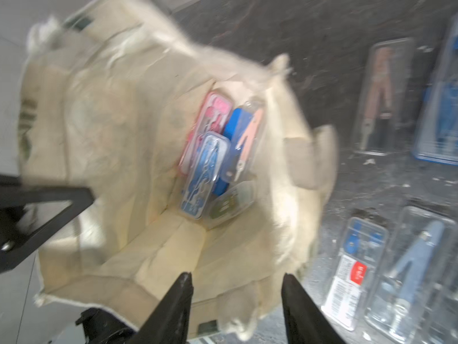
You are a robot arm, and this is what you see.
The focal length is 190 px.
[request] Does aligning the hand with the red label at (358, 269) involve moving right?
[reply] yes
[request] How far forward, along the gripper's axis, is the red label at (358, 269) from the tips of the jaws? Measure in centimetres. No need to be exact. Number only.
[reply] 11
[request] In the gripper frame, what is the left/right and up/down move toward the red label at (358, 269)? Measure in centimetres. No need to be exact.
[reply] 15 right, then 13 down
